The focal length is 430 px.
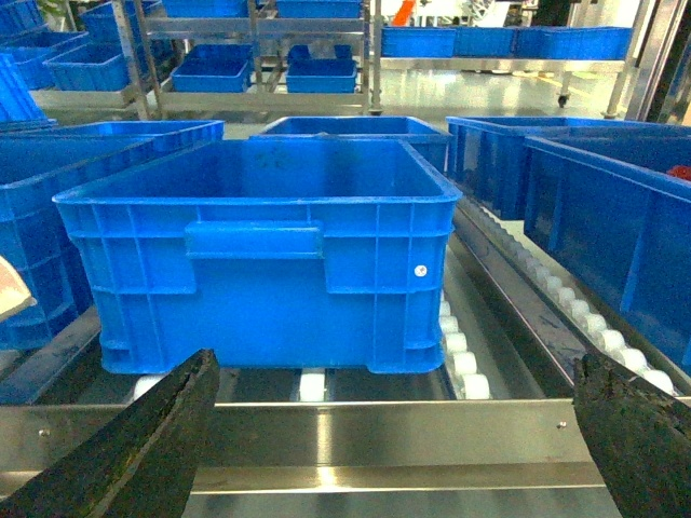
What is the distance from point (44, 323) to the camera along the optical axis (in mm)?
426

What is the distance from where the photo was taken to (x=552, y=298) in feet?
1.869

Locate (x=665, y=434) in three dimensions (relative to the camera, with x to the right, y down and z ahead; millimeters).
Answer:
(54, 28, 73)

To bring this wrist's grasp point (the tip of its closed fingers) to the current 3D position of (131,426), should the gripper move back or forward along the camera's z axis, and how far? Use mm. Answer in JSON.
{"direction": "back", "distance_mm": 28}

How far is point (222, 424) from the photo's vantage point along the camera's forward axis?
1.094 feet

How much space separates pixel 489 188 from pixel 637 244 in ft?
1.494

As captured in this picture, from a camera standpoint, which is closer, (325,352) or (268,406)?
(268,406)

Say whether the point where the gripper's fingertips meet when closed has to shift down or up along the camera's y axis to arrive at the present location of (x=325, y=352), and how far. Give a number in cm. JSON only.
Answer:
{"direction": "down", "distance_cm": 5.2}

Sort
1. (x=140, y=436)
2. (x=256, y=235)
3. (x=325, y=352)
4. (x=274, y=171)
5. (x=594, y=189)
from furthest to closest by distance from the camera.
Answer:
1. (x=274, y=171)
2. (x=594, y=189)
3. (x=325, y=352)
4. (x=256, y=235)
5. (x=140, y=436)

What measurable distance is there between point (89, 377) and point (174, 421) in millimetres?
392

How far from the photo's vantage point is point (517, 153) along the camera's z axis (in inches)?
30.21

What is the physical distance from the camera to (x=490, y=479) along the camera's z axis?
0.372 meters

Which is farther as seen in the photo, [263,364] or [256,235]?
[263,364]

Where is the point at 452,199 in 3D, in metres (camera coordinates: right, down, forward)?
(0.077, -0.052, 0.328)

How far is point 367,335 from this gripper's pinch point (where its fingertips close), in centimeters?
27.9

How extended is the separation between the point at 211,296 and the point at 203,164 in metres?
0.354

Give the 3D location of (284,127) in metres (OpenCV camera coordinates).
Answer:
(-0.156, -0.331, 1.021)

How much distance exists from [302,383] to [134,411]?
0.320m

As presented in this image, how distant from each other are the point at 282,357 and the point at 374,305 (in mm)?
98

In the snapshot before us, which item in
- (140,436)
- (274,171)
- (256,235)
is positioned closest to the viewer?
(140,436)

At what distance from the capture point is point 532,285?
552 mm

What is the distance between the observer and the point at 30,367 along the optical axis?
14.69 inches

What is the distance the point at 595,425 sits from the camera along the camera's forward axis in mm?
90

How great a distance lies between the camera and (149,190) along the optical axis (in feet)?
1.573

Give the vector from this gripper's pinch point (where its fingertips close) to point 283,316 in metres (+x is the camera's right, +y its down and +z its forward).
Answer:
(-0.066, 0.019, 0.267)

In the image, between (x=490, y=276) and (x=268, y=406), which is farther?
(x=490, y=276)

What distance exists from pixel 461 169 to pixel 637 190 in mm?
633
